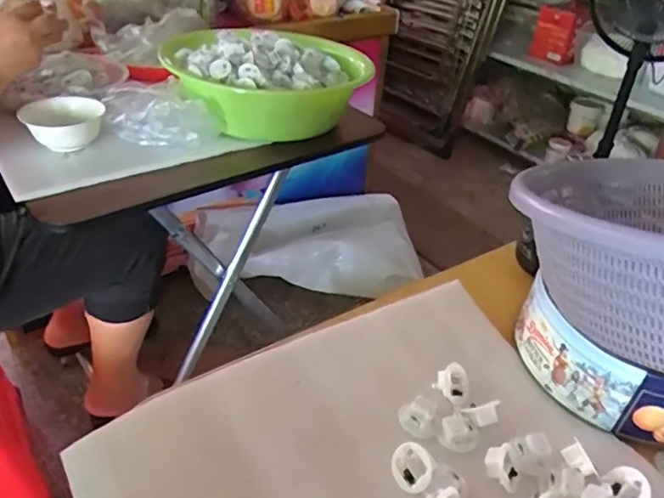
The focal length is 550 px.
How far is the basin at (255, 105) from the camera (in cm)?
93.0
